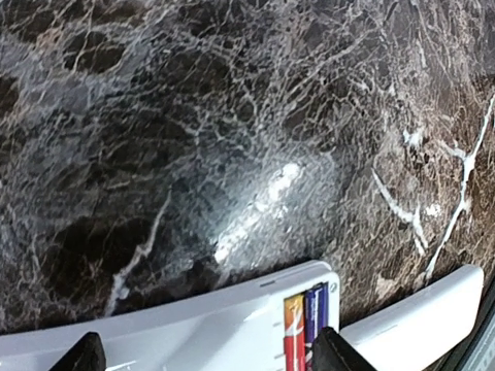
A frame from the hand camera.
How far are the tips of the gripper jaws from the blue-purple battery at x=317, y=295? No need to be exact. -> 52 mm
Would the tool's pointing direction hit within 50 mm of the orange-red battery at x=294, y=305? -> yep
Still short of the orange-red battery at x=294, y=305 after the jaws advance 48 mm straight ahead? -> nope
